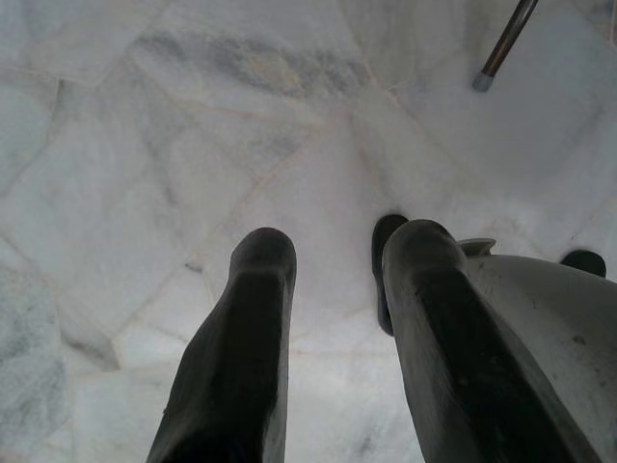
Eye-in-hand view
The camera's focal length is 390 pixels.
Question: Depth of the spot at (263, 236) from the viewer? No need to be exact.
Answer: It's roughly 10 centimetres from the lens.

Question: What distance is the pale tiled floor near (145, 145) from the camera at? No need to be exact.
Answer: It's about 62 centimetres away.

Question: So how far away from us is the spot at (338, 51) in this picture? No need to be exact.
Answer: The depth is 61 centimetres.

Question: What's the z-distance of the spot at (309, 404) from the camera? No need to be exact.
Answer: About 62 centimetres.

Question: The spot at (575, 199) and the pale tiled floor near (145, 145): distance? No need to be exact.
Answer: Somewhere around 67 centimetres.

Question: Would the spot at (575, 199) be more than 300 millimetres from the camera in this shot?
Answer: yep

